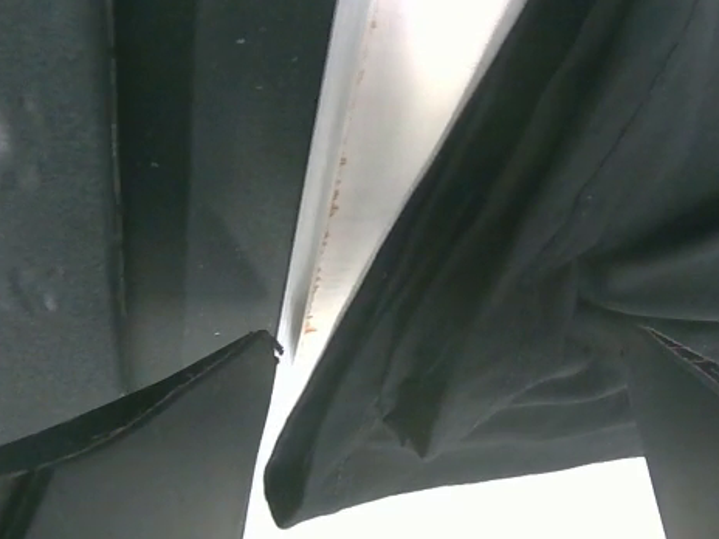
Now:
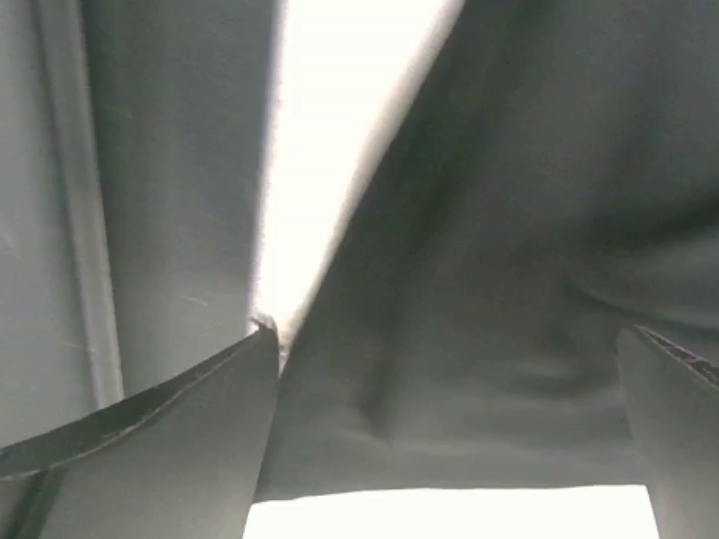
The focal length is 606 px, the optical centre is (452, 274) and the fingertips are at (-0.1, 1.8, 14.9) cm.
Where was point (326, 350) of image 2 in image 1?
[356, 372]
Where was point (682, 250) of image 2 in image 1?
[680, 261]
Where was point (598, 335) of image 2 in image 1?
[606, 336]
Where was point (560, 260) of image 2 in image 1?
[574, 278]
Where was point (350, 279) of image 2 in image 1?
[382, 308]
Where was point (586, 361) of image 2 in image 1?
[595, 360]
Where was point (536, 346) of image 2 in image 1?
[553, 351]
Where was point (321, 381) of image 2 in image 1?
[354, 401]
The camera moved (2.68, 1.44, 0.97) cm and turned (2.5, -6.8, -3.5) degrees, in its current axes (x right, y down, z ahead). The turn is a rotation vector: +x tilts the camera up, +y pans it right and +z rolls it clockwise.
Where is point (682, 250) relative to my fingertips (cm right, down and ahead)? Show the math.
Same point in image 1: (680, 261)
Lens distortion: small
With the camera's turn undone = (680, 261) rotated by (-2.5, 6.8, 3.5) degrees = (766, 304)
Shift in x = 766 - 682 = 84 px
Pixels from centre = 766 - 452 = 314 px
Depth = (focal length * move right - pixels from centre * move ahead) / shift = (606 * 2.68 - 314 * 0.97) / 84 = (1624.08 - 304.58) / 84 = 1319.5 / 84 = 15.7 cm
Right of the camera = (x - centre x) * depth / focal length = (682 - 452) * 15.7 / 606 = 6.0 cm
Down from the camera = (y - centre y) * depth / focal length = (250 - 274) * 15.7 / 606 = -0.6 cm
Offset = (right, down, depth) - fingertips = (6.0, -0.6, 15.7) - (-0.1, 1.8, 14.9) = (6.1, -2.4, 0.8) cm
Between the fingers? no
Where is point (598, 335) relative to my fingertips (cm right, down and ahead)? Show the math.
Same point in image 1: (606, 336)
Lens distortion: small
With the camera's turn undone = (606, 336) rotated by (-2.5, 6.8, 3.5) degrees = (681, 378)
Shift in x = 681 - 598 = 83 px
Pixels from centre = 681 - 452 = 229 px
Depth = (focal length * move right - pixels from centre * move ahead) / shift = (606 * 2.68 - 229 * 0.97) / 83 = (1624.08 - 222.13) / 83 = 1401.95 / 83 = 16.9 cm
Right of the camera = (x - centre x) * depth / focal length = (598 - 452) * 16.9 / 606 = 4.1 cm
Down from the camera = (y - centre y) * depth / focal length = (335 - 274) * 16.9 / 606 = 1.7 cm
Offset = (right, down, depth) - fingertips = (4.1, 1.7, 16.9) - (-0.1, 1.8, 14.9) = (4.2, -0.1, 2.0) cm
Between the fingers? maybe
